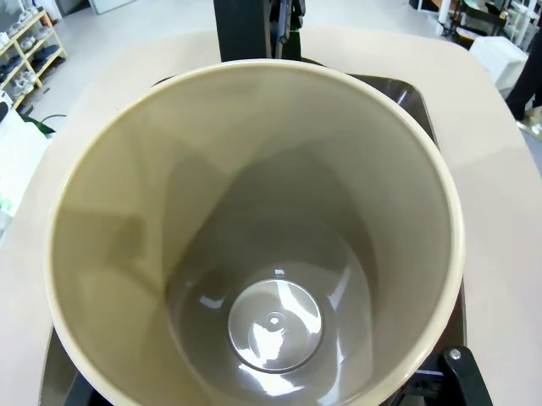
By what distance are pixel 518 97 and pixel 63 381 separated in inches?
86.73

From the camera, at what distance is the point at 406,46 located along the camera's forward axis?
35.2cm

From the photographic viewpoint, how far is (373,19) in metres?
2.118

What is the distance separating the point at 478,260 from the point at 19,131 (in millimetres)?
636

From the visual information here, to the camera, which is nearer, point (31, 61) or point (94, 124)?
point (94, 124)

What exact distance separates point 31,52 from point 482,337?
3.293 meters

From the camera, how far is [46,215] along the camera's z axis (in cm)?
26.0

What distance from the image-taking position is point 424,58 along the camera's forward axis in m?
0.336

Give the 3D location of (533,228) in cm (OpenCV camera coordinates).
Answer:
(23.5, 1.7, 20.7)

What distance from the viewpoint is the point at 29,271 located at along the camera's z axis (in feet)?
0.751

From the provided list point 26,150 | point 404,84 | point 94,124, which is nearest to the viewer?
point 404,84

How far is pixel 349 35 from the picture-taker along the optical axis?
36.6 centimetres

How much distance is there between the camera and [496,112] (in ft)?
0.928

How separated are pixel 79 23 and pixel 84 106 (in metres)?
4.035

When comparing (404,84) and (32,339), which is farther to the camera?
(404,84)

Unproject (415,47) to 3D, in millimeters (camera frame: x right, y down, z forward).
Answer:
(193, -223, 351)

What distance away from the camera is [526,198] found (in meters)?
0.223

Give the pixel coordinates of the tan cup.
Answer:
(255, 212)
